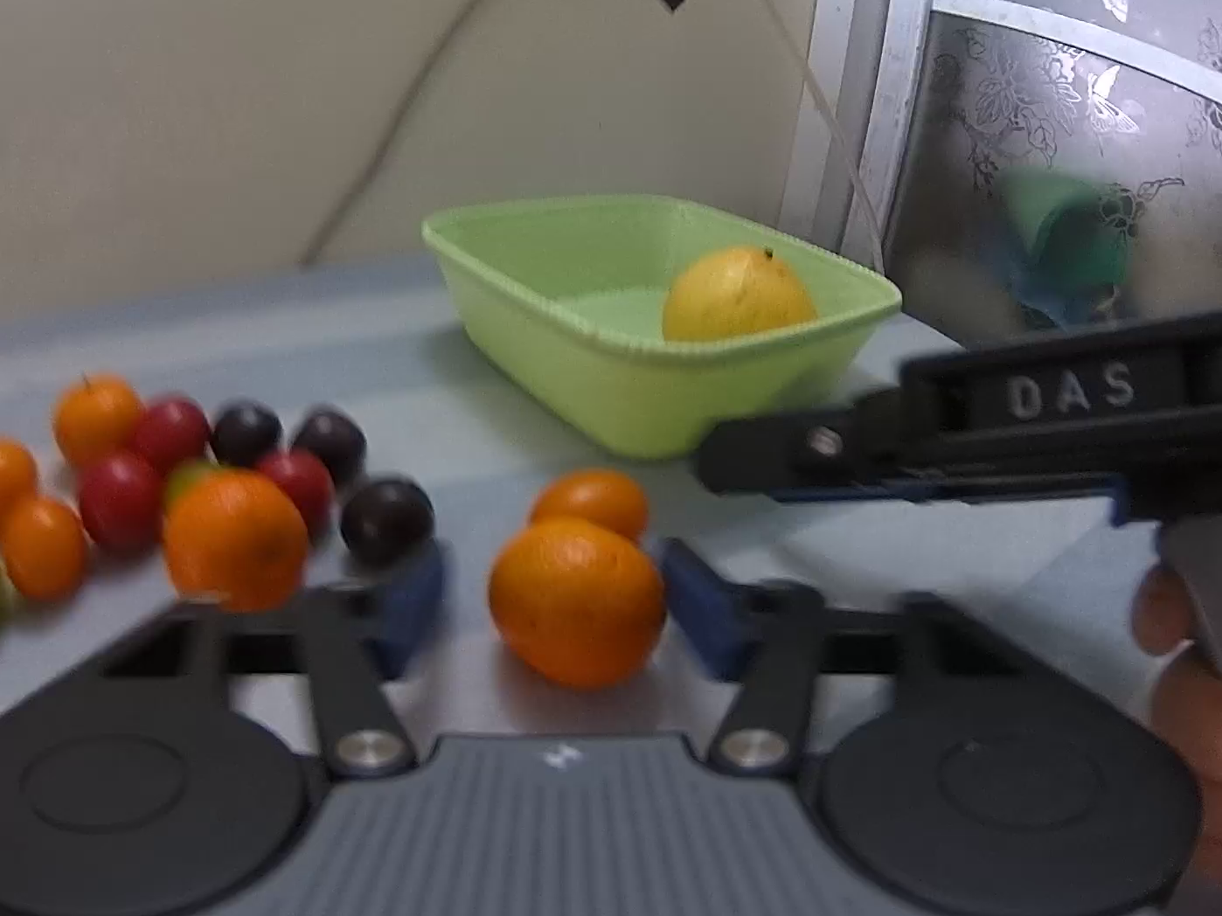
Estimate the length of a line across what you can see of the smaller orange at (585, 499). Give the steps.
Real span ≈ 2.9 cm
Endpoints: (543, 491), (648, 512)
Apparent span = sqrt((648 - 543)^2 + (512 - 491)^2) = 107 px
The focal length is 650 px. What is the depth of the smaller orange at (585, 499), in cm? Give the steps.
Depth = focal length * real span / apparent span = 650 * 2.9 / 107 = 17.6 cm
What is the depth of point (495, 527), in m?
0.195
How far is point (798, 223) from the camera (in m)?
0.559
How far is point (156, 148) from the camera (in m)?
0.310
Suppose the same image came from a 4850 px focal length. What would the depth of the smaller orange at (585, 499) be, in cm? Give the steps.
Depth = focal length * real span / apparent span = 4850 * 2.9 / 107 = 131.4 cm
